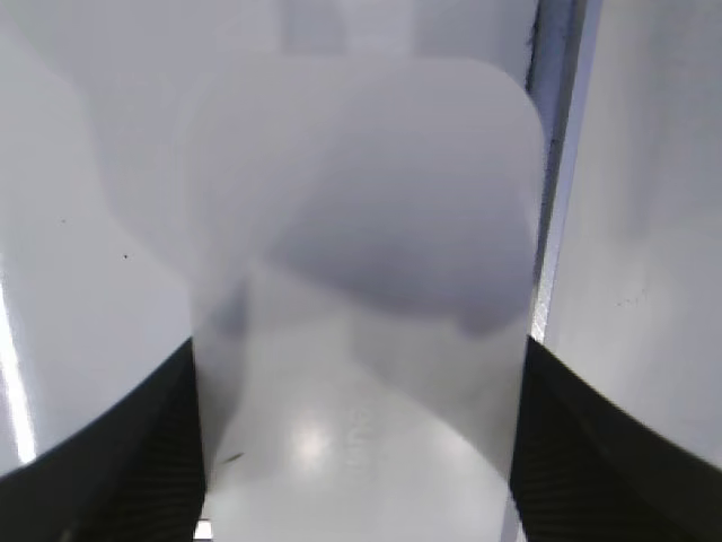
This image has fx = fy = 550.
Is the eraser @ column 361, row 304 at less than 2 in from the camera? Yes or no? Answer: no
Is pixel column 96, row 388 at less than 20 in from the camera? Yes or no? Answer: yes
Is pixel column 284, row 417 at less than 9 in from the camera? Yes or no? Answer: yes
